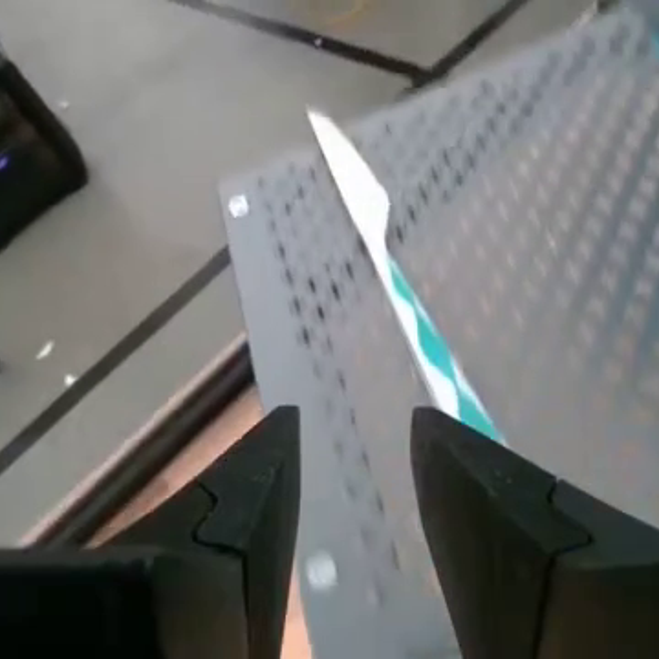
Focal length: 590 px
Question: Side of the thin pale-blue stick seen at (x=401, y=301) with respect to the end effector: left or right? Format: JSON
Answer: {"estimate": "right"}

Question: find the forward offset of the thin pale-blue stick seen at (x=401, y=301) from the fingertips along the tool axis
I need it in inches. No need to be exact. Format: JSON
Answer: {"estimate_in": 4}

